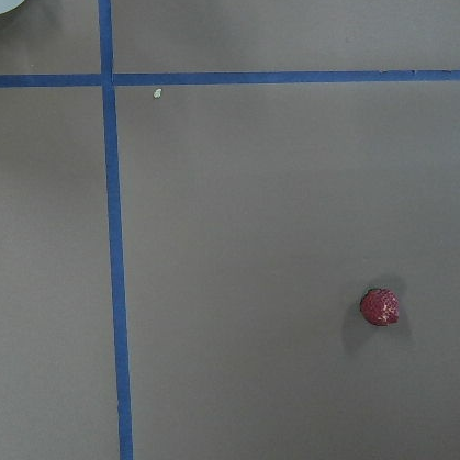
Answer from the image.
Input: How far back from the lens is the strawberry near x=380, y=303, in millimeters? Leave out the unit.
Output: 407
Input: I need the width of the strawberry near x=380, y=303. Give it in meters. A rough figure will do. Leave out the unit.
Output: 0.03
